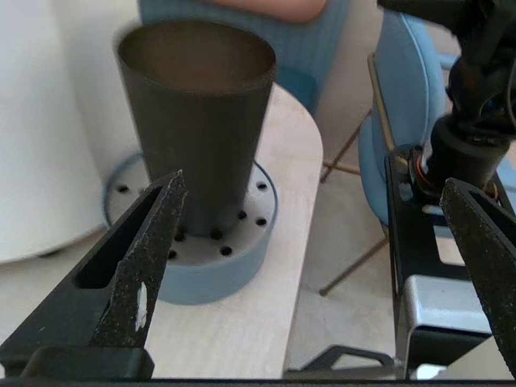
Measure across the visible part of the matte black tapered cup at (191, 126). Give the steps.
True size ≈ 6.6 cm
Endpoints: (140, 140), (266, 107)
Size in pixels = sqrt((266 - 140)^2 + (140 - 107)^2) = 130 px
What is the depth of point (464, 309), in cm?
33.2
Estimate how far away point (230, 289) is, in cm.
25.0
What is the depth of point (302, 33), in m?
1.110
